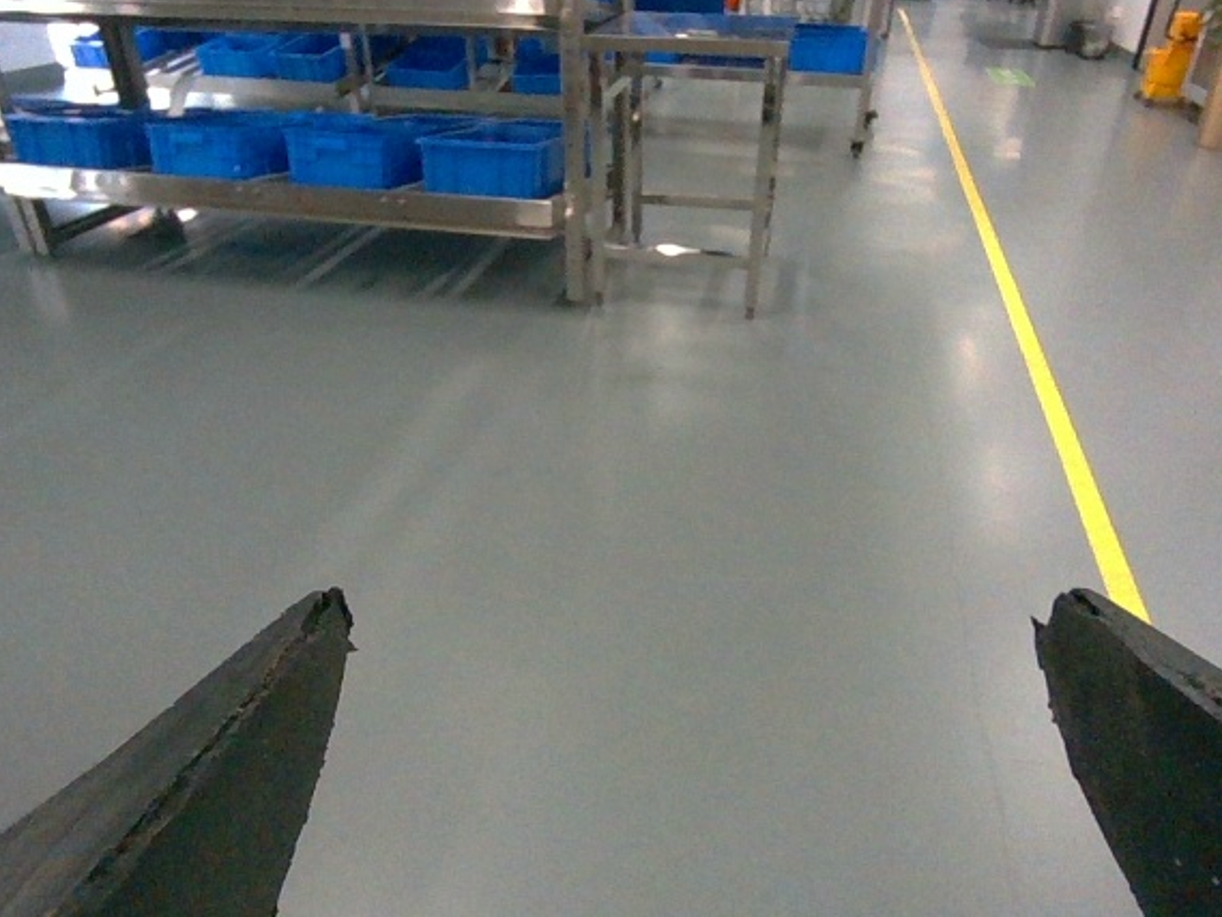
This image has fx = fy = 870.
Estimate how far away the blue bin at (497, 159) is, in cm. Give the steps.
True span ~ 39.0 cm
Endpoints: (424, 159), (563, 159)
Span in pixels = 563 - 424 = 139 px
Depth = focal length * true span / span in pixels = 870 * 39.0 / 139 = 244.1 cm
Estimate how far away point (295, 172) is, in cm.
252.7
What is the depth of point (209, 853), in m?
0.072
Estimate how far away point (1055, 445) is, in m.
1.967
